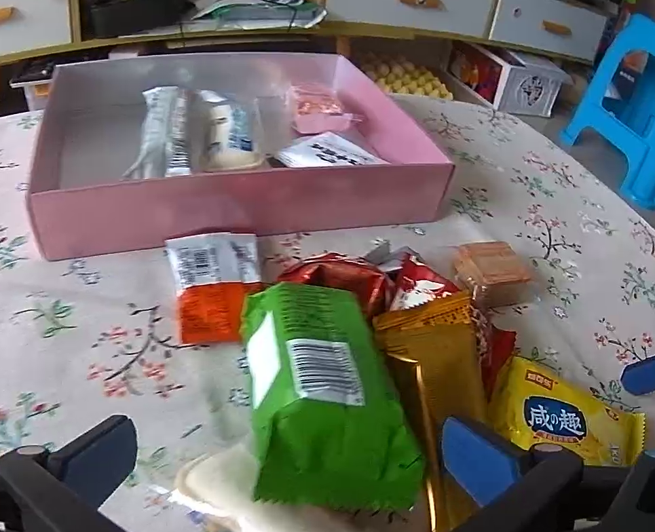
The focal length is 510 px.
I'd like to know the distance between the spot at pixel [396, 377] and the spot at pixel [352, 72]. I need it in centimeters. -> ~31.0 cm
Estimate the distance between the camera and the spot at pixel [396, 377]. I need it in centimeters. -> ~19.2 cm
What's the z-distance of the spot at pixel [403, 136] from the camera in centimeters? -> ~36.1 cm
What's the distance to the spot at pixel [45, 254] from the camera position in centimeters? -> ~24.5 cm
